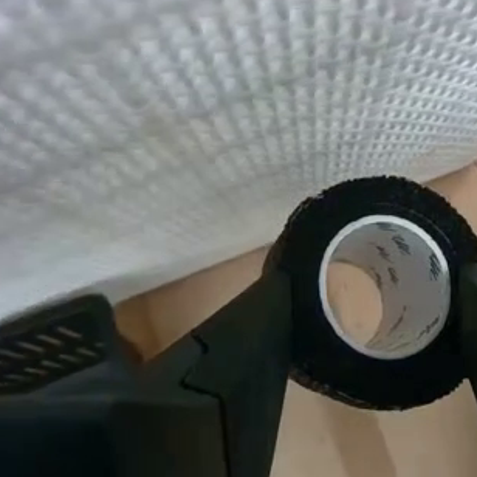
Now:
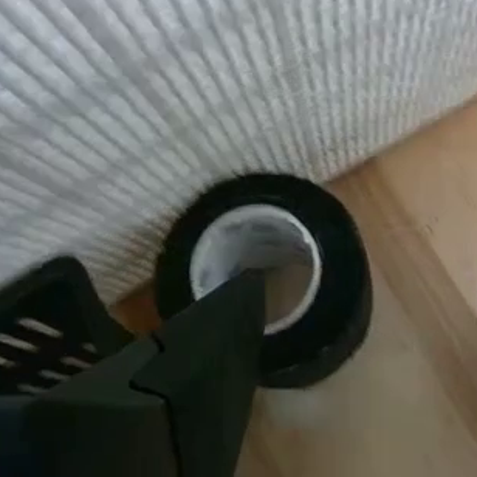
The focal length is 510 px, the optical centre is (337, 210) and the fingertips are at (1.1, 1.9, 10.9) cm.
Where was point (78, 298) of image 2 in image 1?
[98, 325]
